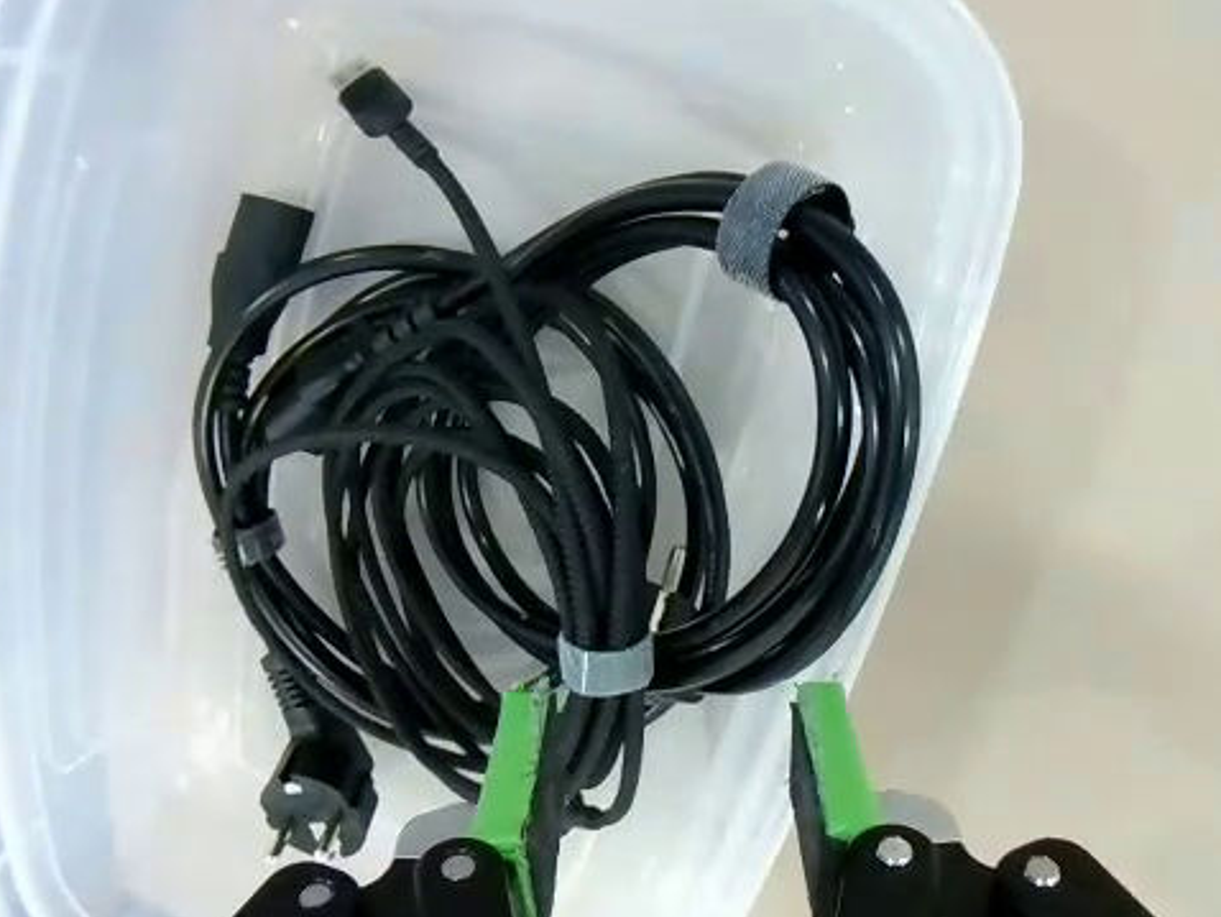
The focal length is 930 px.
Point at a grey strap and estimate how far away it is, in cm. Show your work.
Position in the image: (747, 236)
Edges: (723, 267), (823, 180)
Apparent size = sqrt((823 - 723)**2 + (267 - 180)**2) = 133 px
Actual size ~ 2.3 cm
Distance from the camera = focal length * actual size / apparent size = 930 * 2.3 / 133 = 16.1 cm
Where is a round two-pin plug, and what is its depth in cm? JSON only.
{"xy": [310, 795], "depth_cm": 26.2}
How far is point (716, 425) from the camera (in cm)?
26.6
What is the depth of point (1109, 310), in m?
0.257
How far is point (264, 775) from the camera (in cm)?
30.6
